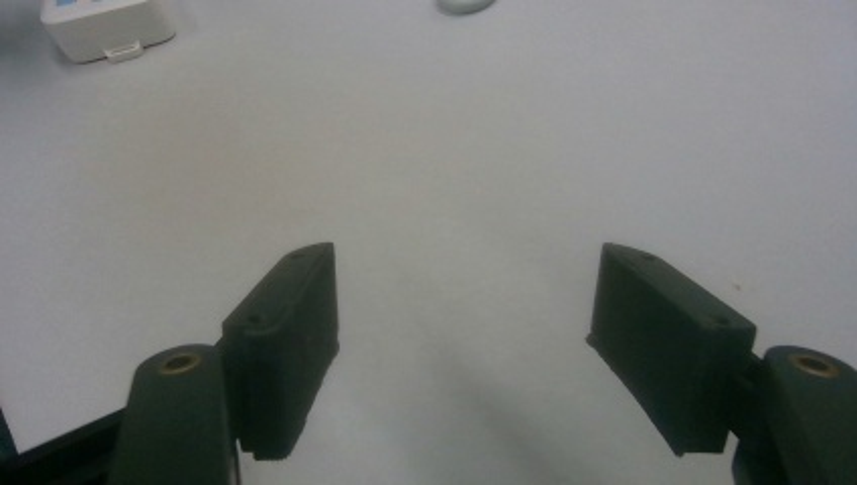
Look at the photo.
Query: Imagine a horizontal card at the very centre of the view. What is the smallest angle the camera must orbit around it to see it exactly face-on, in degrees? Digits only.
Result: 36
